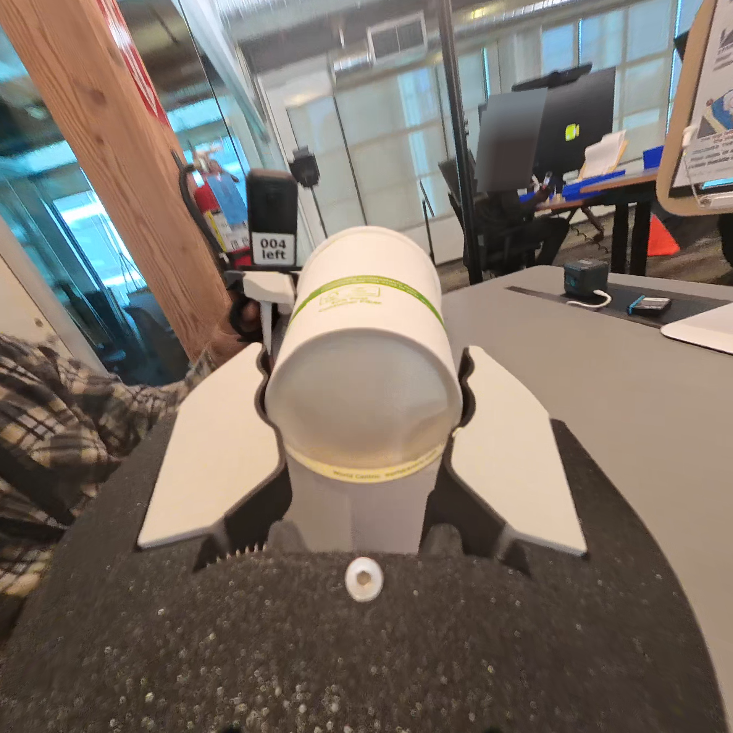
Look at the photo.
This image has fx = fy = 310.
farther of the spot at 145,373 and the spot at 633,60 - The spot at 633,60.
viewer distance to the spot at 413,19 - 347cm.
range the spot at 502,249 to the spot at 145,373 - 400cm.
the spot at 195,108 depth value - 363cm.
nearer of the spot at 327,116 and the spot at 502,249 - The spot at 502,249.
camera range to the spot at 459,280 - 414cm.
